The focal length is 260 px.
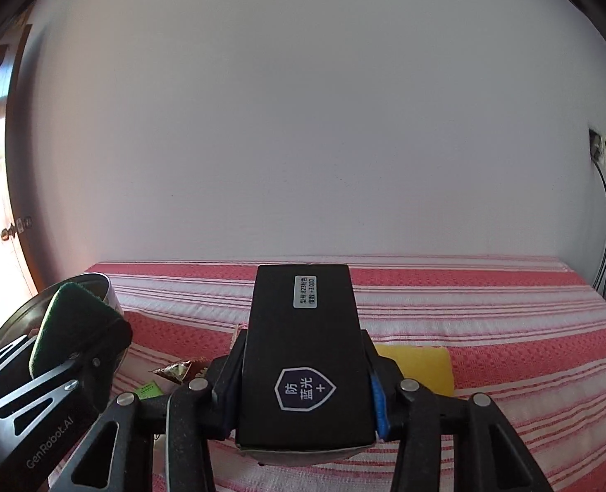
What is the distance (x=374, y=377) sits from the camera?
80 mm

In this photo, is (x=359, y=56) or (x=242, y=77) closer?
(x=359, y=56)

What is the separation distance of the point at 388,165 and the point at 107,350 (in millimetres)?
389

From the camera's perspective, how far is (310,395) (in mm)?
76

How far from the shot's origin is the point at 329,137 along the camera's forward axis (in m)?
0.357

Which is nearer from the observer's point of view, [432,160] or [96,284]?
[96,284]

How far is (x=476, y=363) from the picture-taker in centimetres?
16.9

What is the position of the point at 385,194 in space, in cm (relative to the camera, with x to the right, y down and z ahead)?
(12.6, -8.0, 37.3)

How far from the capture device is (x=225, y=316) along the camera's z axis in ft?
0.937

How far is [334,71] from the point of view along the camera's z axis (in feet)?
1.034

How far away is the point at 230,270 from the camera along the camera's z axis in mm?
409

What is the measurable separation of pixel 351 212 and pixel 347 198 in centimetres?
2.4

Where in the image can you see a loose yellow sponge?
(419, 365)

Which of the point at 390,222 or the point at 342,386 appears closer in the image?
the point at 342,386

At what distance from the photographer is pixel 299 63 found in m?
0.318

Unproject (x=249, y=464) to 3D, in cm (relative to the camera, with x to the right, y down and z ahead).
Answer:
(-3.5, 13.9, 11.6)

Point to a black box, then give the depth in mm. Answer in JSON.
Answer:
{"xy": [303, 349], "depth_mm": 92}

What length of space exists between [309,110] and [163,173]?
295mm

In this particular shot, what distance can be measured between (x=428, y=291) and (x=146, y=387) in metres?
0.319
